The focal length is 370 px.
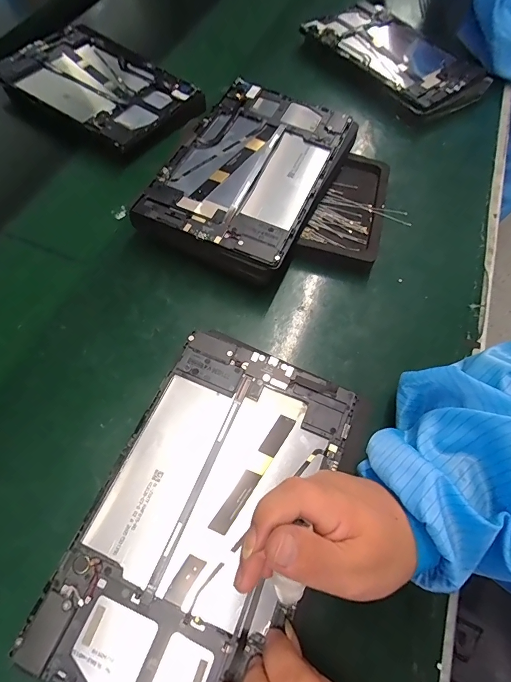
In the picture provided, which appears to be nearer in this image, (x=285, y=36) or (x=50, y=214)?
(x=50, y=214)

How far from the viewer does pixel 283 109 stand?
1.439 feet

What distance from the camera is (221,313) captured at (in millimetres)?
359

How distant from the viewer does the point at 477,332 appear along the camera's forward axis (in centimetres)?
36.9

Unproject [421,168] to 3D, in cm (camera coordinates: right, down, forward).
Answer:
(21.2, -22.0, 47.6)

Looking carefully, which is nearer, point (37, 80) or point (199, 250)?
point (199, 250)

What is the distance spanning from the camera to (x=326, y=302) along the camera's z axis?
0.374 meters

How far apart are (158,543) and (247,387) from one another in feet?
0.408

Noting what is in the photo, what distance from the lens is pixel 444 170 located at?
0.489m

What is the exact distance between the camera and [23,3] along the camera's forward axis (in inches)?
40.98

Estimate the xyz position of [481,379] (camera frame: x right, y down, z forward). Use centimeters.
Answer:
(15.3, 2.6, 25.3)

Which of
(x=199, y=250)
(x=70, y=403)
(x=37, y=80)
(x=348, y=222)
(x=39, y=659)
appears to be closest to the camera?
(x=39, y=659)

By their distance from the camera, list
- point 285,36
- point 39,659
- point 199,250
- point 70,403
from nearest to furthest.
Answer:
point 39,659
point 70,403
point 199,250
point 285,36

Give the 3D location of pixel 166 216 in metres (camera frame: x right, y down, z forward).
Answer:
(-0.084, -0.116, 0.349)

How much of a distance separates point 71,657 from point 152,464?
0.115 m

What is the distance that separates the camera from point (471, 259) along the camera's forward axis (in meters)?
0.405

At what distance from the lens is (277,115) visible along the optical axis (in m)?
0.436

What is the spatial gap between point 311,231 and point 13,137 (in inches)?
18.63

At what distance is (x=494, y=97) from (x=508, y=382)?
563 millimetres

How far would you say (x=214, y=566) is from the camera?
0.246m

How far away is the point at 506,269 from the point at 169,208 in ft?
4.668

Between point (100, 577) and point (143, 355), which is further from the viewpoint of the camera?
point (143, 355)

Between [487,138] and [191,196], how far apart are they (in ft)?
1.448
